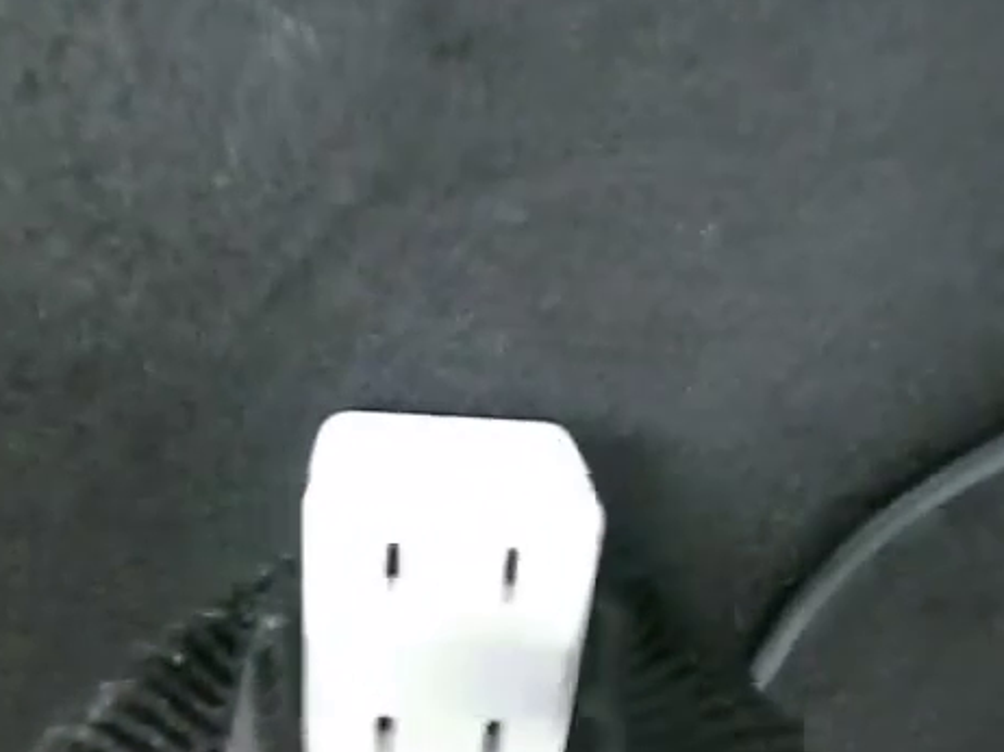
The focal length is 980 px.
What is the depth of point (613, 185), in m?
0.104
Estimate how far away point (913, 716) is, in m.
0.132
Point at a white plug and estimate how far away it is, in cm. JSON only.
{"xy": [453, 529], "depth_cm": 10.2}
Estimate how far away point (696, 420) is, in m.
0.115
